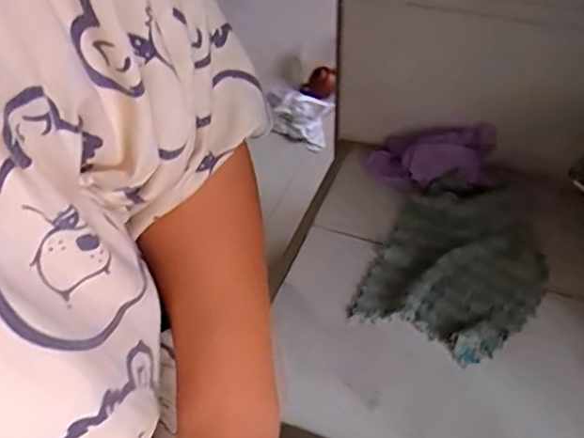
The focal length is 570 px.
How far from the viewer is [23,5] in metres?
0.189

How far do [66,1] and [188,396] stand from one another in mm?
194

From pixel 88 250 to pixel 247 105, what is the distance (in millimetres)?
141

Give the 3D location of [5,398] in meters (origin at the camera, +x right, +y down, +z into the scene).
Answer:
(-0.106, 0.067, 0.213)

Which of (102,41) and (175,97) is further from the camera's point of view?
(175,97)

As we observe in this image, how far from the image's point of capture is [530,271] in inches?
21.94

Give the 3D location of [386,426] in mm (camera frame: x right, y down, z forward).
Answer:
(77, 168, 465)

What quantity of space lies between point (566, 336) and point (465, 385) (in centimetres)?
10.5

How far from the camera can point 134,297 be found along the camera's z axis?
0.940ft

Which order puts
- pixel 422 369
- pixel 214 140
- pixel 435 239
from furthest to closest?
pixel 435 239, pixel 422 369, pixel 214 140

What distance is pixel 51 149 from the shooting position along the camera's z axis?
0.710 feet

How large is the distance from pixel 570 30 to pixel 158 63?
16.80 inches

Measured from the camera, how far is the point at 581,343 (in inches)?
19.94

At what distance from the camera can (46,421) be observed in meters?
0.225

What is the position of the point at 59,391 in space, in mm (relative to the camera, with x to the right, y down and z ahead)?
(-90, 67, 223)

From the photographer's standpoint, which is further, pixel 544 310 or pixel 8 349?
pixel 544 310

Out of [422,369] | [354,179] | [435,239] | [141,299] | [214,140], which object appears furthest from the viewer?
[354,179]

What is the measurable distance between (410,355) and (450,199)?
179 mm

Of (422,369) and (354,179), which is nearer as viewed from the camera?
(422,369)

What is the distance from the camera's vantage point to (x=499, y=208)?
1.910ft

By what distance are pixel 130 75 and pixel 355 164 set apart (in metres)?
0.450

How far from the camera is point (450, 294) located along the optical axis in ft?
1.750

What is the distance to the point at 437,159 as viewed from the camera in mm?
615
